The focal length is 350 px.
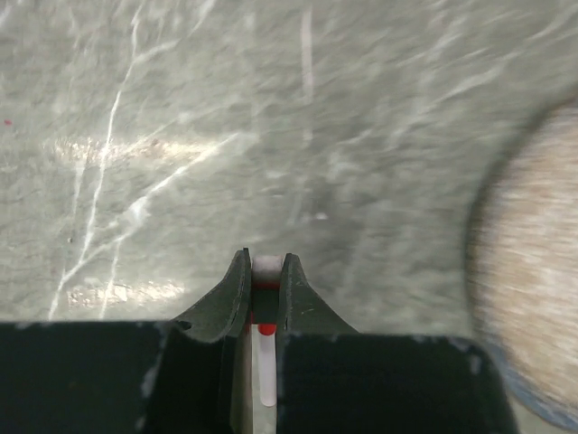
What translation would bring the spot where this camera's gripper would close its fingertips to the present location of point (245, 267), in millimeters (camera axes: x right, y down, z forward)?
(-9, -1, -28)

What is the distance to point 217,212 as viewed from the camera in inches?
9.31

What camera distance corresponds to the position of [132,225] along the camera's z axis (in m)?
0.23

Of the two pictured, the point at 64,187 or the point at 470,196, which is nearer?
the point at 64,187

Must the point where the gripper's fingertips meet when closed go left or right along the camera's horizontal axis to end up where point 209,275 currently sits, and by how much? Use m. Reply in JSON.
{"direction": "left", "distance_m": 0.047}

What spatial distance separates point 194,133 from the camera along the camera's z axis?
0.23 metres

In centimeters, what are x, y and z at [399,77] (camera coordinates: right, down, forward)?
(7.8, -9.9, 24.5)

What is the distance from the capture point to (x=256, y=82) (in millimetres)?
232

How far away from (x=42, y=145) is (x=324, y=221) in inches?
7.35

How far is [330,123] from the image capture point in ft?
0.79

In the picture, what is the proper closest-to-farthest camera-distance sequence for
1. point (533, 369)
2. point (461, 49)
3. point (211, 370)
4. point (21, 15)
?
point (211, 370) < point (21, 15) < point (461, 49) < point (533, 369)

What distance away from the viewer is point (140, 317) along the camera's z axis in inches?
9.30

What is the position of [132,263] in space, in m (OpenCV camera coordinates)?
(-0.102, 0.029, 0.232)

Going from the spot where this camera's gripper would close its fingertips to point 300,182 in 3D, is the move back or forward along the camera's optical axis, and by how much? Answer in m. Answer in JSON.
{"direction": "forward", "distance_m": 0.093}

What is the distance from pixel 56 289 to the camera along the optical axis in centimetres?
22.7

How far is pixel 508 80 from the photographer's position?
0.26m

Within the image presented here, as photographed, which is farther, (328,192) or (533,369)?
(533,369)

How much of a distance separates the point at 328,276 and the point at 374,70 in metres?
0.15

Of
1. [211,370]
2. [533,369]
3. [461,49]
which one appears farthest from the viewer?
[533,369]

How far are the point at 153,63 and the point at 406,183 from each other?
0.19 metres

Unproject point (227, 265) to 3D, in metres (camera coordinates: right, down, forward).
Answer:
(-0.041, 0.031, 0.241)

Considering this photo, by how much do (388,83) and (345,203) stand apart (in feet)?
0.29

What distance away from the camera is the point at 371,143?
0.809 feet

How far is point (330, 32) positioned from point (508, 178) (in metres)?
0.16

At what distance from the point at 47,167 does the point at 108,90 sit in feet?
0.20

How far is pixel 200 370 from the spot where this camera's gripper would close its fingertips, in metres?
0.10

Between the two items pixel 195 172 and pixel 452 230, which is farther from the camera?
pixel 452 230
